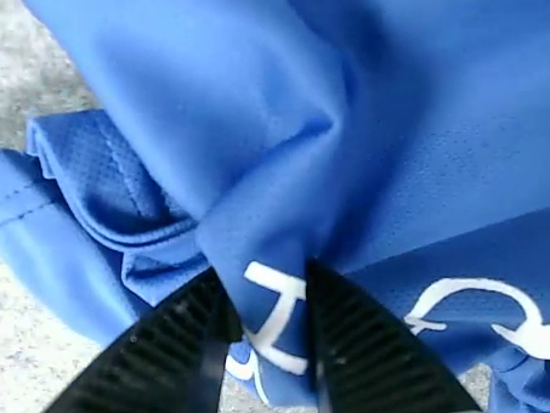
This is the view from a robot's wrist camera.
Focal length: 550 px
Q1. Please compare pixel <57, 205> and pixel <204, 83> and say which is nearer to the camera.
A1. pixel <204, 83>

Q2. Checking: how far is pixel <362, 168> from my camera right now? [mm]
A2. 134 millimetres

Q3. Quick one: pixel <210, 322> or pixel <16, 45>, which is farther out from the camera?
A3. pixel <16, 45>

